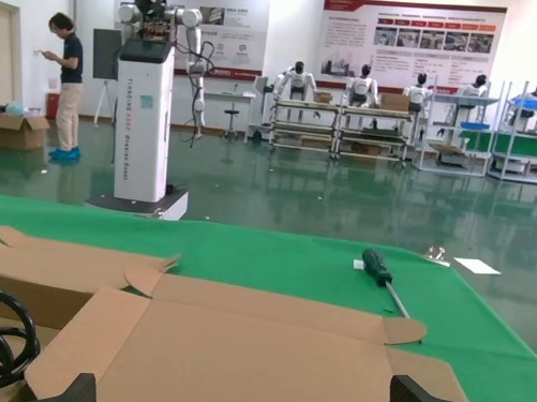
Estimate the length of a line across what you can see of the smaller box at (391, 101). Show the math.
Physical size ≈ 37.5 cm
Endpoints: (381, 100), (409, 104)
Size in pixels = sqrt((409 - 381)^2 + (104 - 100)^2) = 28 px
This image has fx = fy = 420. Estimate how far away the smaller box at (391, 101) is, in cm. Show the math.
Depth = focal length * physical size / size in pixels = 420 * 37.5 / 28 = 562.5 cm
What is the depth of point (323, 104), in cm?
625.5
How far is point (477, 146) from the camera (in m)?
5.495
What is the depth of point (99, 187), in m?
4.034
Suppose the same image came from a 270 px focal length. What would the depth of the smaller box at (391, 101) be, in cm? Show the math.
Depth = focal length * physical size / size in pixels = 270 * 37.5 / 28 = 361.6 cm
